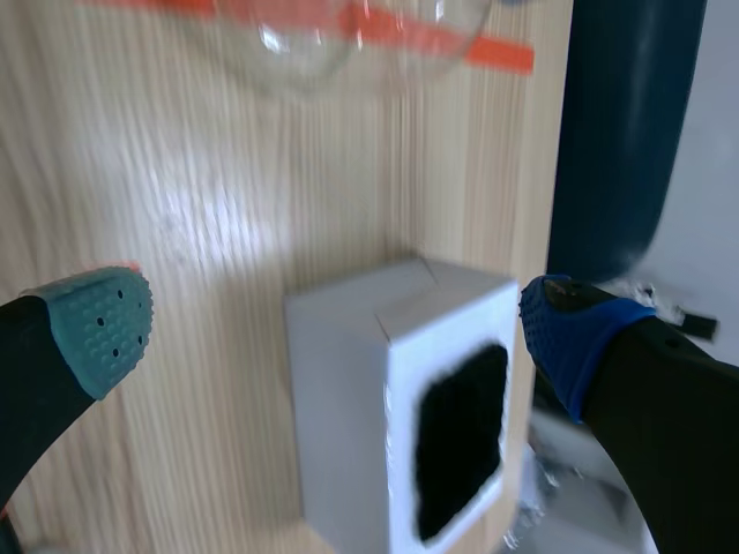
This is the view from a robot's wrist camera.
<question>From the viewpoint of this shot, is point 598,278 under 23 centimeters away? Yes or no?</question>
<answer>no</answer>
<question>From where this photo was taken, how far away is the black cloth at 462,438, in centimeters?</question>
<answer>23.5 centimeters</answer>
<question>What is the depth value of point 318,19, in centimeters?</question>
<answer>21.6 centimeters</answer>
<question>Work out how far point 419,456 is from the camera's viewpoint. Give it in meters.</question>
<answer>0.218 meters</answer>
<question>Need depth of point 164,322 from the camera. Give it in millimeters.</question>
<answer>197 millimeters</answer>
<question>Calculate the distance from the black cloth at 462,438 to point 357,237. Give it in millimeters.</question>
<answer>125 millimeters</answer>
